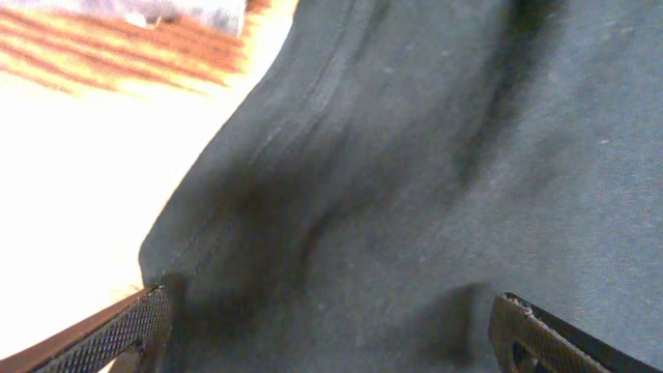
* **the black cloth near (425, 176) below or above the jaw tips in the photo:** above
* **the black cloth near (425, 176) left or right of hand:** right
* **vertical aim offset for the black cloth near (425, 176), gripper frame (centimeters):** up: 2.3
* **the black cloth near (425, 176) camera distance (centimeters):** 12.0
